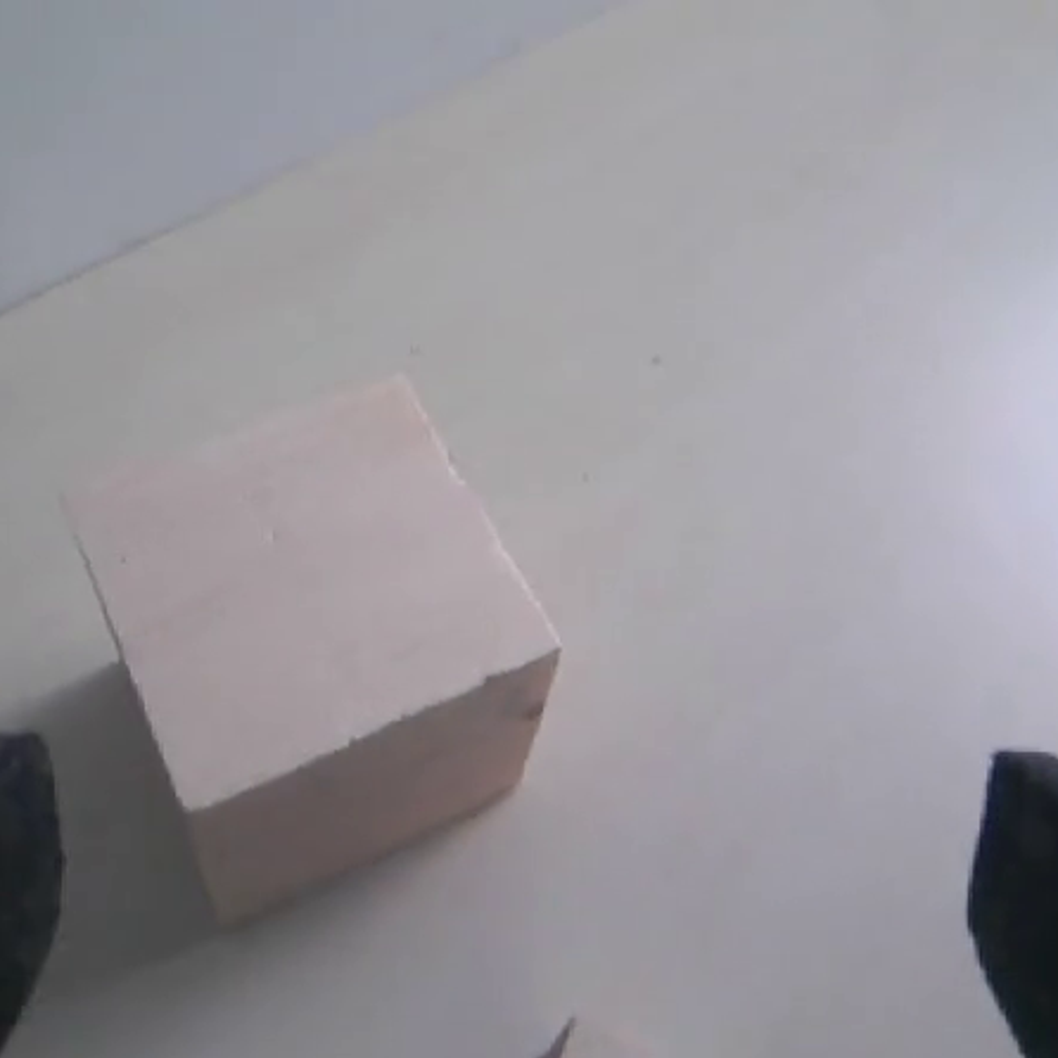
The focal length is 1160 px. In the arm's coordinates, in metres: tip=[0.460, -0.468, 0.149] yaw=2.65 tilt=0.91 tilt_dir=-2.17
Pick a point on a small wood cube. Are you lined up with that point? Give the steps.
Small wood cube: at (338, 646)
Spot straight below the gripper: (417, 1047)
Error right in the picture ≈ -0.024 m
Error up in the picture ≈ 0.062 m
Picture right, in the arm's axes = (cos(yaw), sin(yaw)) = (cos(2.65), sin(2.65)) = (-0.882, 0.472)
Picture up, in the arm's axes = (-sin(yaw), cos(yaw)) = (-0.472, -0.882)
Move = error right × picture right + error up × picture up = -0.024 × (-0.882, 0.472) + 0.062 × (-0.472, -0.882) = (-0.008, -0.066) m
Target = tip + move = (0.460, -0.468) + (-0.008, -0.066) = (0.452, -0.534) m
Distance to move = √((-0.008)² + (-0.066)²) = 0.066 m
Lined up (within 0.02 m)? 0.066 ≥ 0.02, so no
